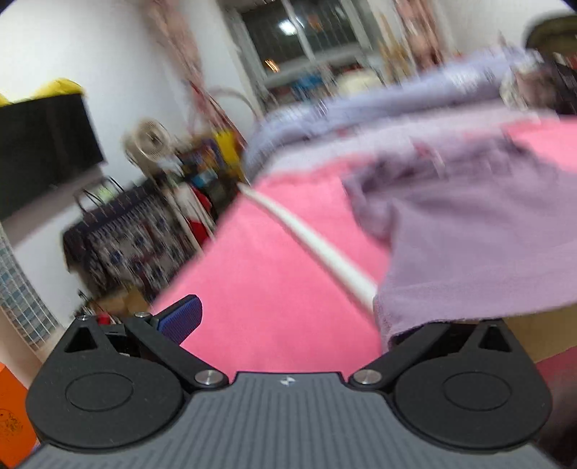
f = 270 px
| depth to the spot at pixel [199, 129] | 252 centimetres |
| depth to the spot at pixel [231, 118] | 248 centimetres |
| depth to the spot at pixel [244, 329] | 22 centimetres |
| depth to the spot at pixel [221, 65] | 225 centimetres |
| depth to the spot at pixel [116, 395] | 5 centimetres |
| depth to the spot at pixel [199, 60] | 218 centimetres |
